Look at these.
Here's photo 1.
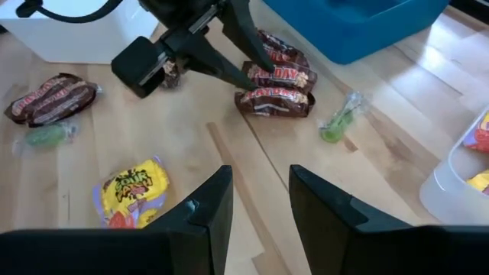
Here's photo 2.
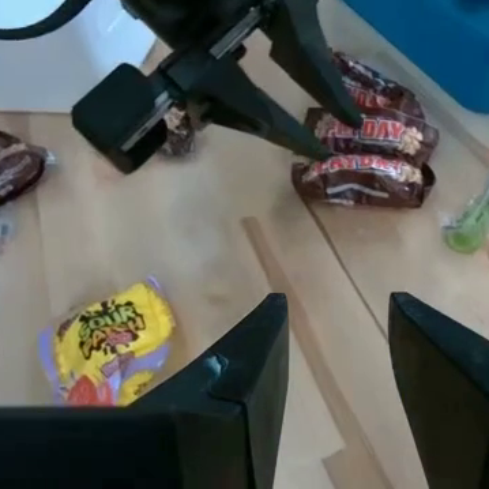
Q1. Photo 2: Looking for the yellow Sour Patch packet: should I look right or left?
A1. Left.

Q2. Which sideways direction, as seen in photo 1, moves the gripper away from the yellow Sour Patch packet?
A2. Right.

